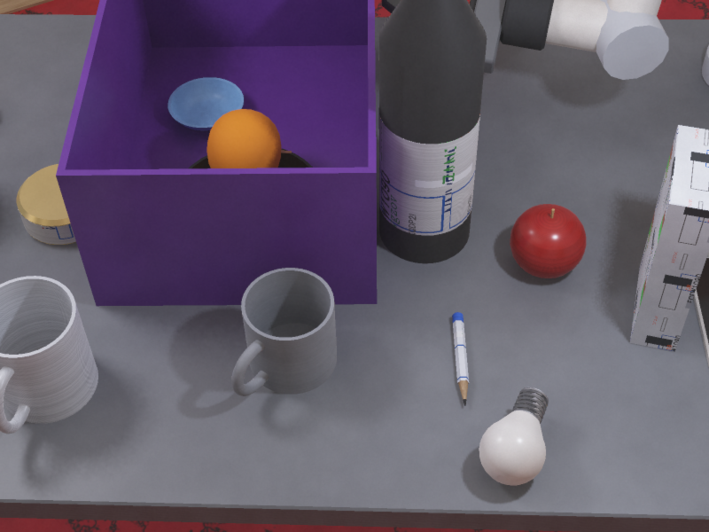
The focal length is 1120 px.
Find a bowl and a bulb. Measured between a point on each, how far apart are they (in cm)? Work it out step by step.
Bowl: pixel (204, 102), depth ≈ 121.0 cm
Bulb: pixel (517, 441), depth ≈ 87.6 cm
Difference across the image ≈ 42.6 cm
Depth difference = 121.0 - 87.6 = 33.4 cm
Distance = √(difference across the image² + depth difference²) = √(42.6² + 33.4²) = 54.1 cm
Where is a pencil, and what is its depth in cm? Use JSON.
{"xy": [461, 354], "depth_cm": 98.4}
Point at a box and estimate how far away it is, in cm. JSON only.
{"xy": [674, 244], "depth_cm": 89.4}
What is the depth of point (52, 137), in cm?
118.8
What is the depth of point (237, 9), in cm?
123.8
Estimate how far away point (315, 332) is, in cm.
91.9
